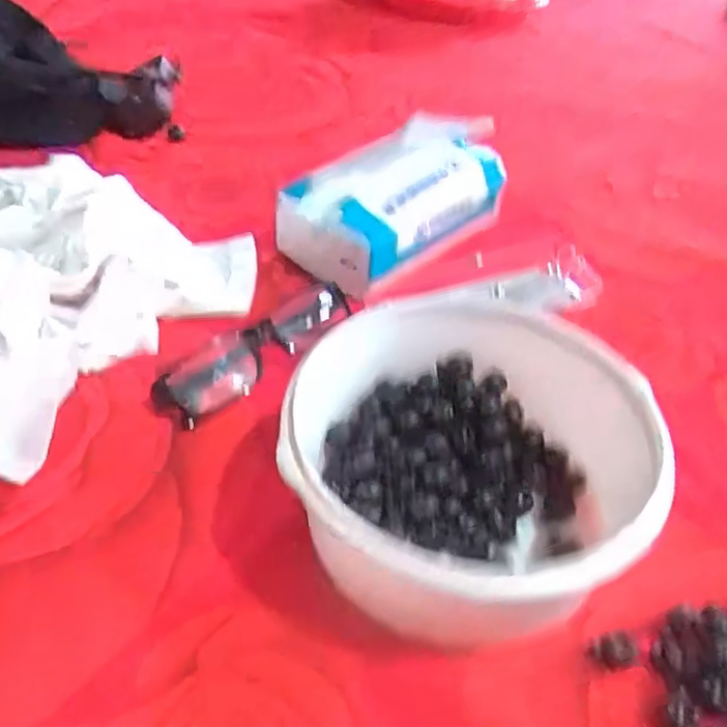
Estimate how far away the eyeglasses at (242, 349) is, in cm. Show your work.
Endpoints: (158, 412), (345, 295)
Actual size ≈ 13.4 cm
Size in the image = √((345 - 158)² + (412 - 295)²) = 221 px
Focal length ≈ 700 px
Depth = focal length × actual size / size in the image = 700 × 13.4 / 221 = 42.4 cm
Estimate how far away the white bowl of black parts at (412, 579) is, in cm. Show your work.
Endpoints: (277, 470), (675, 470)
Actual size ≈ 18.6 cm
Size in the image = 675 - 277 = 398 px
Depth = focal length × actual size / size in the image = 700 × 18.6 / 398 = 32.7 cm
